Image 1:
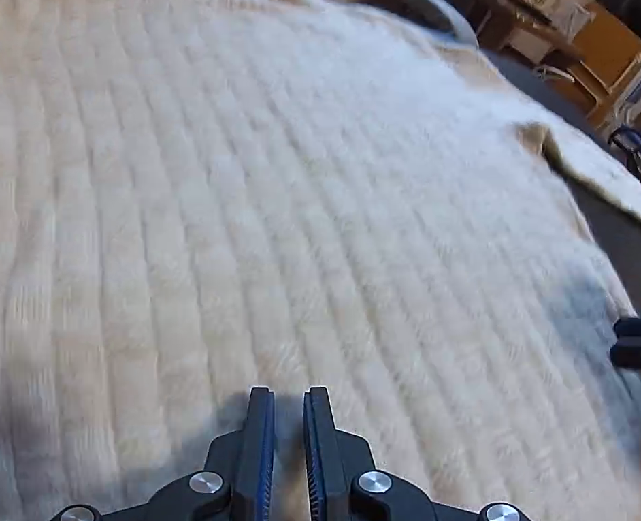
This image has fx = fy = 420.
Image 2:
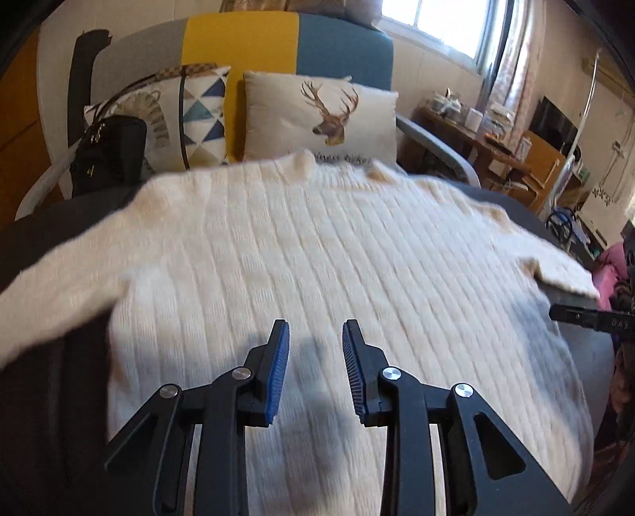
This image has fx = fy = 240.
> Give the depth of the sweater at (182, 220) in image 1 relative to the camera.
0.159 m
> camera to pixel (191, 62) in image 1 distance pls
0.226 m
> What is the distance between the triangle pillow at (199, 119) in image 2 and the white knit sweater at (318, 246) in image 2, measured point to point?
0.579 m
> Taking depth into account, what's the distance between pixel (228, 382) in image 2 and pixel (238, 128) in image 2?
0.779 m
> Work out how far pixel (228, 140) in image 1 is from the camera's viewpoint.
0.195 m
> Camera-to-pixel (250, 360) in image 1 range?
0.137 m
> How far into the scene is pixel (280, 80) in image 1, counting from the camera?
0.244 m
